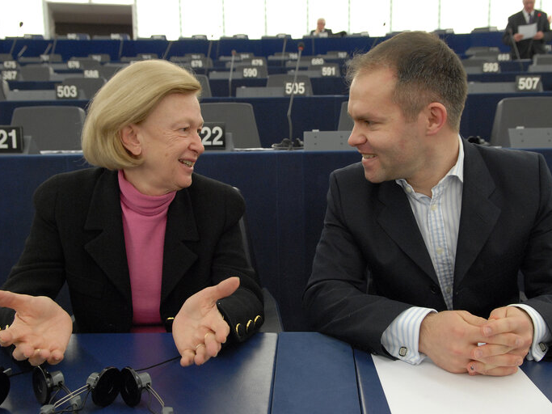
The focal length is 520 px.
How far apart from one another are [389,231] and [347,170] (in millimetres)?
221

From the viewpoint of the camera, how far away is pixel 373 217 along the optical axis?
1.29 metres

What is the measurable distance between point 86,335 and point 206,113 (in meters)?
2.65

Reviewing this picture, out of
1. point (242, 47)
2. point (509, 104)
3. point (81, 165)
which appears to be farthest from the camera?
point (242, 47)

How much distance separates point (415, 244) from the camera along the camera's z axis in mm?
1235

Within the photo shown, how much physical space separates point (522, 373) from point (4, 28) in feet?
62.0

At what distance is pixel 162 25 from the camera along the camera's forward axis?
56.4 ft

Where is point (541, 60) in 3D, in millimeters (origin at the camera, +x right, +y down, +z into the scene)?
(3653, -2021, 7125)

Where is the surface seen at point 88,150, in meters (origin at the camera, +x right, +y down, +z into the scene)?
(-0.47, -0.14, 1.31)

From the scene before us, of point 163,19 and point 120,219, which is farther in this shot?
point 163,19

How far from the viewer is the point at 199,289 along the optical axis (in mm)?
1365

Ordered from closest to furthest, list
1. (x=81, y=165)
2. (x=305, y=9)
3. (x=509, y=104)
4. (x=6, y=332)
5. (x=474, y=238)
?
1. (x=6, y=332)
2. (x=474, y=238)
3. (x=81, y=165)
4. (x=509, y=104)
5. (x=305, y=9)

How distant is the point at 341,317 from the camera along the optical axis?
105 centimetres

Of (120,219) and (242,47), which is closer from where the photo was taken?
(120,219)

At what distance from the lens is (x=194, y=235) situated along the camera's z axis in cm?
133

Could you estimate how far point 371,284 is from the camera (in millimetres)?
1532

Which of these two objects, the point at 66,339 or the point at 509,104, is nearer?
the point at 66,339

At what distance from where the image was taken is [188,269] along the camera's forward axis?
4.39 ft

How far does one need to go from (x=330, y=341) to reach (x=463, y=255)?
1.42ft

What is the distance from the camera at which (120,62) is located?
1011cm

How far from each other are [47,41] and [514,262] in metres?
13.6

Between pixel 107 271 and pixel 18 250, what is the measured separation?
81 centimetres

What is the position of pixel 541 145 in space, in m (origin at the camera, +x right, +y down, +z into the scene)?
(1.09, -0.25, 2.11)
